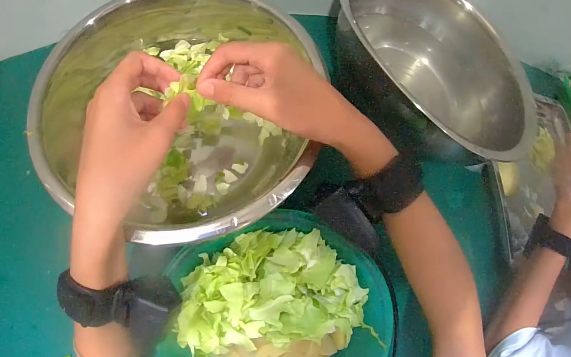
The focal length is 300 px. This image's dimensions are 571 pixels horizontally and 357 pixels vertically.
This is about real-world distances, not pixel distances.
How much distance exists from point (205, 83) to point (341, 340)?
0.975ft

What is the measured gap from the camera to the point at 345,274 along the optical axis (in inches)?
11.06

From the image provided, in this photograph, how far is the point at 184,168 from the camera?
1.047 ft

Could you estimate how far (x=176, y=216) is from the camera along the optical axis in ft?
0.982

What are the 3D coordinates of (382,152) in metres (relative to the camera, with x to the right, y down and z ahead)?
(0.075, -0.021, 0.226)

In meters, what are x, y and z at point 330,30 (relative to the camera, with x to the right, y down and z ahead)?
(0.057, -0.171, 0.319)

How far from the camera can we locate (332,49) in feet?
1.029

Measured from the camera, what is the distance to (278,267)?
270 millimetres

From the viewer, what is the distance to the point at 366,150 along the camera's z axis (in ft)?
0.727

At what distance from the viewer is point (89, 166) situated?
0.518 feet

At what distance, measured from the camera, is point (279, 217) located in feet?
0.914

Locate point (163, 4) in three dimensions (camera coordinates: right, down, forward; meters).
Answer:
(-0.133, -0.209, 0.293)

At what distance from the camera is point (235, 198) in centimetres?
32.1
